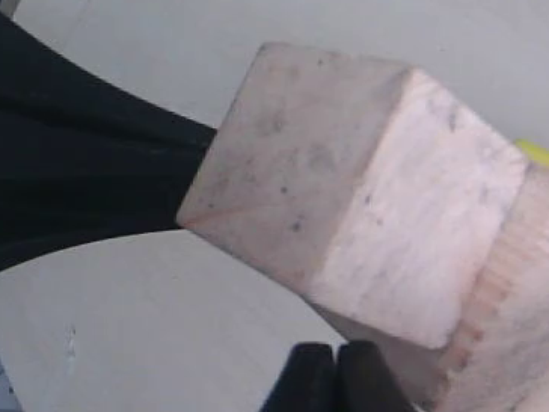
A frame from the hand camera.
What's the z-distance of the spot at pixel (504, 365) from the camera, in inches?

Its depth is about 5.5 in.

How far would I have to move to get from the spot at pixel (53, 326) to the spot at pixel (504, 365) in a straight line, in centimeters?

I'd say 52.6 cm.

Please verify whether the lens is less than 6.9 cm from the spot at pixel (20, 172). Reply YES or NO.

NO

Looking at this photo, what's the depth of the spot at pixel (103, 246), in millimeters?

About 600 mm from the camera.

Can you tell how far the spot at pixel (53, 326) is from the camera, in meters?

It's about 0.613 m away.

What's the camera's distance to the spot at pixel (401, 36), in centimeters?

Around 44.0 cm.

